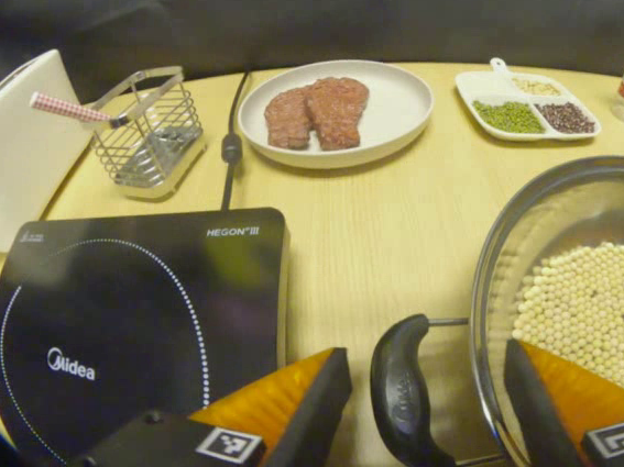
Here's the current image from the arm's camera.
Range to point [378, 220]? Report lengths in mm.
Somewhere near 277 mm.

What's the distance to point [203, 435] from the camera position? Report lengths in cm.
Point [203, 435] sits about 8.3 cm away.

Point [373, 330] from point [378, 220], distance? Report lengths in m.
approx 0.103 m

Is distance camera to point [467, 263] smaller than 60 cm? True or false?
true

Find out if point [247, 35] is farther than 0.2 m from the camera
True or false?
true

